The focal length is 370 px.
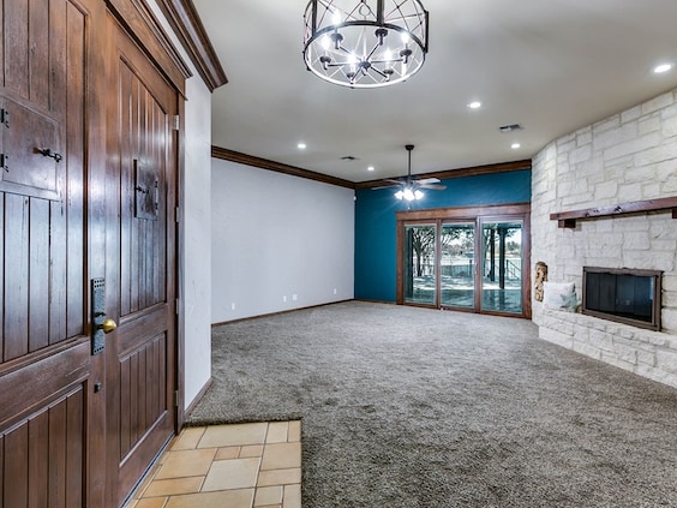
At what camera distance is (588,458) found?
2180 millimetres

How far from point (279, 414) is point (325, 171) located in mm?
5475

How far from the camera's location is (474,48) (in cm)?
287

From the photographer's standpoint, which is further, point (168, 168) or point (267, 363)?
point (267, 363)

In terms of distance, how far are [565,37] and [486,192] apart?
4.38m

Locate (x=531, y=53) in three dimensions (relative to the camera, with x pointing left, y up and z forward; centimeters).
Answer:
(-154, 160, 292)

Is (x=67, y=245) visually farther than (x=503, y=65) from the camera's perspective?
No

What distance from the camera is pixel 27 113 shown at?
1.22 metres

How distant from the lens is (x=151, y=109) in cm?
220

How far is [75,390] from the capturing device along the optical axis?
148 centimetres

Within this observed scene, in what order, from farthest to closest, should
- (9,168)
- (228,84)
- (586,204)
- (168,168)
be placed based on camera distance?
(586,204) > (228,84) > (168,168) > (9,168)

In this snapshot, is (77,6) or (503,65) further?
(503,65)

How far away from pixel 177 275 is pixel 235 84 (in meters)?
2.04

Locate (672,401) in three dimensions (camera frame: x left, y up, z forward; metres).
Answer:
(-2.76, -1.22, 2.96)

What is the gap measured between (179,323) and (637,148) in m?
4.79

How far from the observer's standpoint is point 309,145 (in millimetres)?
5652

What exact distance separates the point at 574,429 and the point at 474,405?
681 millimetres

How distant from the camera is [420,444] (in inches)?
93.0

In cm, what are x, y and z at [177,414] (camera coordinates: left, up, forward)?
(109, -109, 259)

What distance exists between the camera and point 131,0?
6.21ft

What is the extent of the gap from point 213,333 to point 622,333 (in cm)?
503

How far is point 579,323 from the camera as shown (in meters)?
4.34

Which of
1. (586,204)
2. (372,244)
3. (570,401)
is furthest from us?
(372,244)
